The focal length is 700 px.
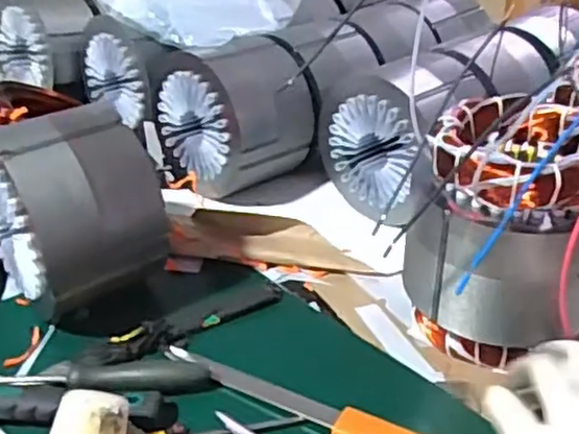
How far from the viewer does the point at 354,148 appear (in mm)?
723

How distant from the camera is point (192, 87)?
710 millimetres

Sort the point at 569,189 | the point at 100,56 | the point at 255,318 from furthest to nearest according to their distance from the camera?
the point at 100,56 > the point at 255,318 > the point at 569,189

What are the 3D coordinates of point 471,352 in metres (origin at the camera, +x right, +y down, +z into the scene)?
(0.143, 0.106, 0.548)

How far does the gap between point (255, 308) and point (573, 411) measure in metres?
0.277

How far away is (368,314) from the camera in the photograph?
599 millimetres

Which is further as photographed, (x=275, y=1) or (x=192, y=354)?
(x=275, y=1)

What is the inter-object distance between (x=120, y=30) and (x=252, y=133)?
20.8 cm

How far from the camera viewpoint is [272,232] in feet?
2.239

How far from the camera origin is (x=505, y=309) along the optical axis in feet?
1.671

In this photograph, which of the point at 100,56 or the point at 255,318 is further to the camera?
the point at 100,56

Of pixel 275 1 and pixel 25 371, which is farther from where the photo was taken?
pixel 275 1

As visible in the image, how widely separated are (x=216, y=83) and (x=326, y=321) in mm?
258

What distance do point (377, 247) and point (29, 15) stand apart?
1.696 feet

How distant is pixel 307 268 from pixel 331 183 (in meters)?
0.147

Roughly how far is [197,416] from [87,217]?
170mm

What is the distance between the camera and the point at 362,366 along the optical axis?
556 mm

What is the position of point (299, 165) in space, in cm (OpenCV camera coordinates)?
(1.2, -5.8, 78.1)

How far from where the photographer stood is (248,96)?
0.695 metres

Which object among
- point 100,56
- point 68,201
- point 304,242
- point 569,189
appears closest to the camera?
point 569,189

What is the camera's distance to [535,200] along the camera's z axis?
1.572 feet

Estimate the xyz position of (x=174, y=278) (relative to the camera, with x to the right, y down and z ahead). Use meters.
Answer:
(-0.105, 0.056, 0.646)

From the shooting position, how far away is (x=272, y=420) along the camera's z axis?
499 millimetres
